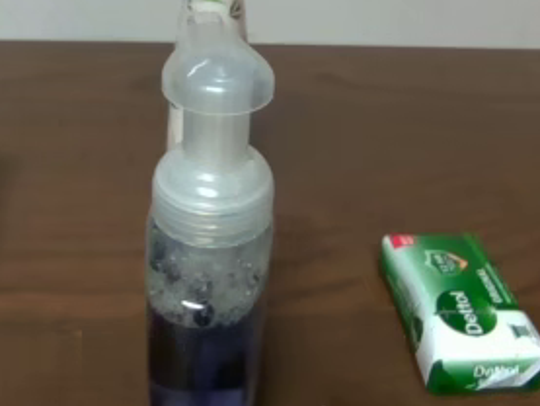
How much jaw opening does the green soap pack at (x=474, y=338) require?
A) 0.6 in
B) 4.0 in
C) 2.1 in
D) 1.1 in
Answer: C
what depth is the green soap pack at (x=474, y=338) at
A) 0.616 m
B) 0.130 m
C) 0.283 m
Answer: C
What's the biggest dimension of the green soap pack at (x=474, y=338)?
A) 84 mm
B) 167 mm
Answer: A
